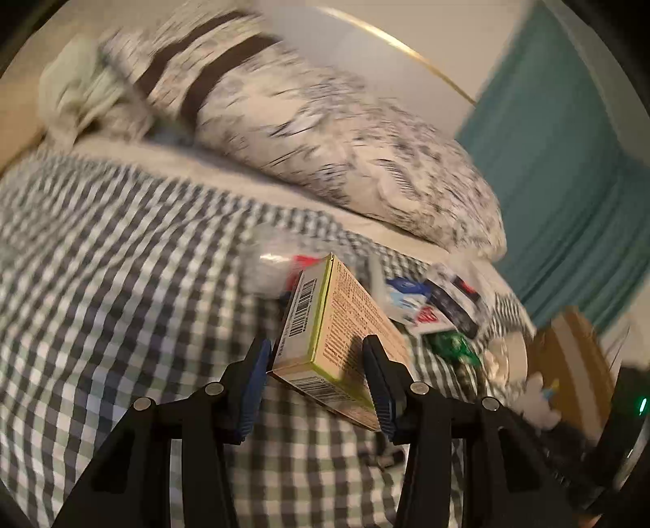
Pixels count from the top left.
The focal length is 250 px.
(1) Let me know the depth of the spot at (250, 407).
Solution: 7.4 centimeters.
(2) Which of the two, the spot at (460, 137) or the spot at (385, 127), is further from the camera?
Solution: The spot at (460, 137).
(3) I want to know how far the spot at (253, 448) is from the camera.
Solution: 12.2 centimeters.
